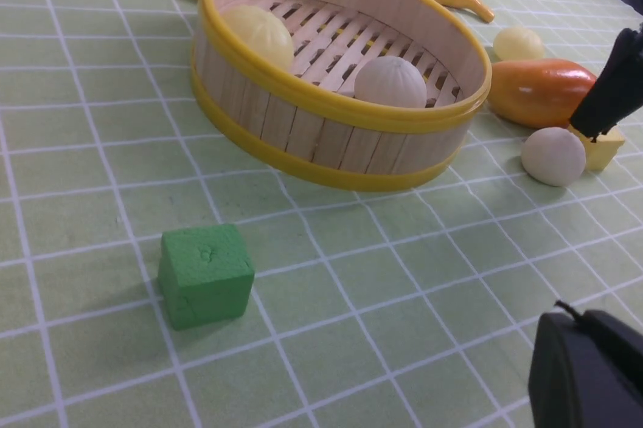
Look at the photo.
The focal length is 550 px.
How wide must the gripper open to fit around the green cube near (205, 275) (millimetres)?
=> 47
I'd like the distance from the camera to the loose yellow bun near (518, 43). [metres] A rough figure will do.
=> 0.58
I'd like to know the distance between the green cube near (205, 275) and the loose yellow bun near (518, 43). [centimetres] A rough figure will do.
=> 46
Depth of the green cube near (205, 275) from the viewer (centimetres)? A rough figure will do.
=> 25
